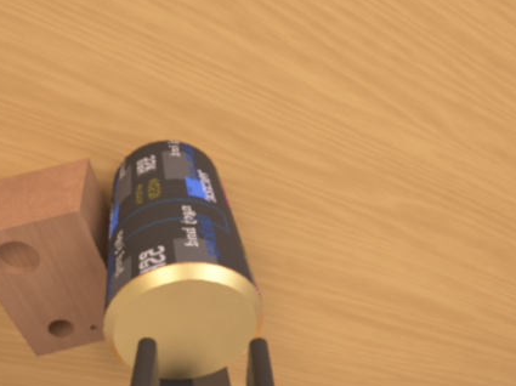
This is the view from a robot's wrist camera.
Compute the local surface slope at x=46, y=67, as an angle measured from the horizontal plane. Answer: approx. 0 deg
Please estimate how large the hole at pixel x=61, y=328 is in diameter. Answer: approx. 15 millimeters
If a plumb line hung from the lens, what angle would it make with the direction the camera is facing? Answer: approx. 33 deg
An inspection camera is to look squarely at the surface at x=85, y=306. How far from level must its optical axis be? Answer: approx. 90 deg
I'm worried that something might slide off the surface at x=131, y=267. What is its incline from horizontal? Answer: approx. 90 deg
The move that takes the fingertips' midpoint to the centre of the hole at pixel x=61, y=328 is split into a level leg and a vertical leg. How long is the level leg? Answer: approx. 112 millimeters
